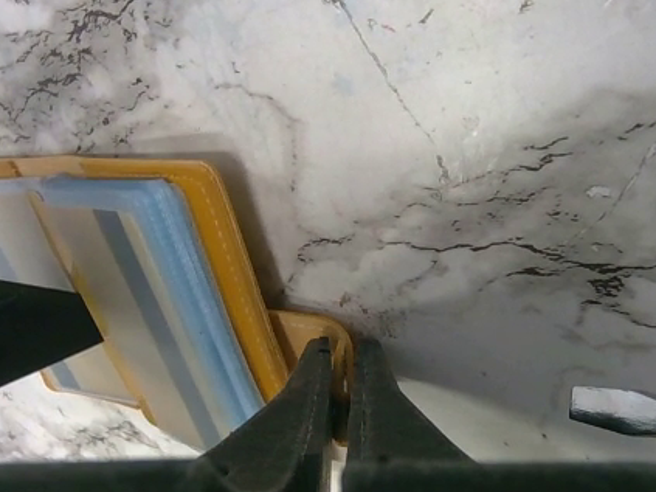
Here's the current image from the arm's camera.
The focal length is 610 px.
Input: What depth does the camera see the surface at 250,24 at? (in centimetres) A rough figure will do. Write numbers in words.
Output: Twelve centimetres.
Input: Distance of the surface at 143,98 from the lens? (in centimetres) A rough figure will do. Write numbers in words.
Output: Sixteen centimetres.
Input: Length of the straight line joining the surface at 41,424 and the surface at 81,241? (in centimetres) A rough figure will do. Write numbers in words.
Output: Twenty-one centimetres.
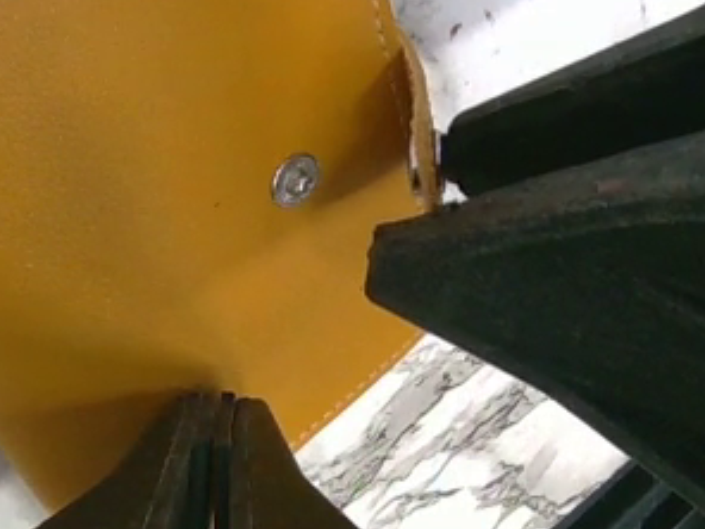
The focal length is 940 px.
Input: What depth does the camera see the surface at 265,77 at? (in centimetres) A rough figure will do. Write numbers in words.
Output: Thirteen centimetres.
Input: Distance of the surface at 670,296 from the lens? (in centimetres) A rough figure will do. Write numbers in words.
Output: Eleven centimetres.
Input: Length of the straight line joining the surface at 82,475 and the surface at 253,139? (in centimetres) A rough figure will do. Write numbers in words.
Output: Six centimetres.
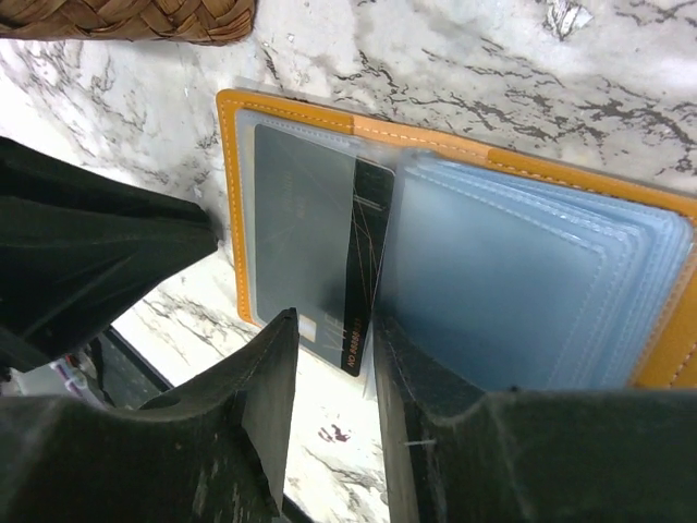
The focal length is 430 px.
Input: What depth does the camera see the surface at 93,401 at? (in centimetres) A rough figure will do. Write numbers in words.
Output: Forty-seven centimetres.
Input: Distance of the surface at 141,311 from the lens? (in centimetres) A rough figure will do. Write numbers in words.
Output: Thirty centimetres.
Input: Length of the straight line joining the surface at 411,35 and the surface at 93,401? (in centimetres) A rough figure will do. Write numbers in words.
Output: Fifty-two centimetres.
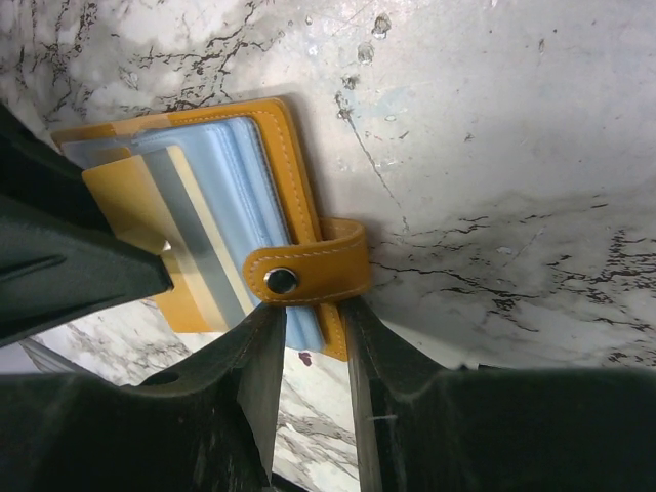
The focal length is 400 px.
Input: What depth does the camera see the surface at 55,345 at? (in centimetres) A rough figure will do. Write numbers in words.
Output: Fifty-three centimetres.
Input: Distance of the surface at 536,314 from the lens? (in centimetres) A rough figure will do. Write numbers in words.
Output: Eleven centimetres.
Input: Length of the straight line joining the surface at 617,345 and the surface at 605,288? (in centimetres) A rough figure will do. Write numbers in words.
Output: Two centimetres.
